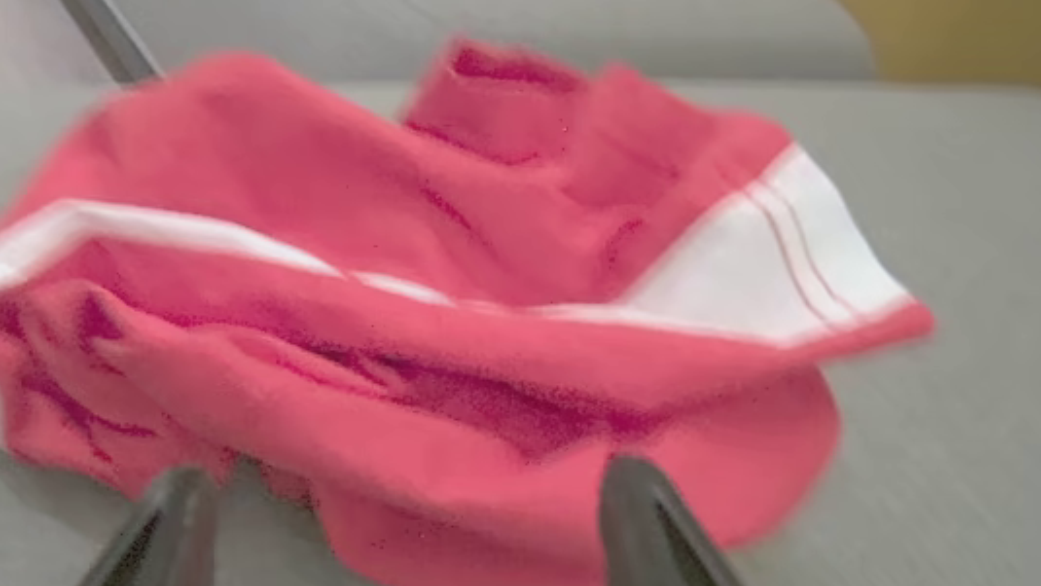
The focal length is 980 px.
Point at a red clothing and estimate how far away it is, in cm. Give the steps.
Location: (543, 279)
Edge pixels: (41, 166), (835, 441)
Apparent span = sqrt((835 - 41)^2 + (441 - 166)^2) = 840 px
Physical span ≈ 20.3 cm
Distance from the camera = focal length * physical span / apparent span = 980 * 20.3 / 840 = 23.7 cm
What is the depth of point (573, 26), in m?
0.685
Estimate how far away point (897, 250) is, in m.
0.494
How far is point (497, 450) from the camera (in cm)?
19.8
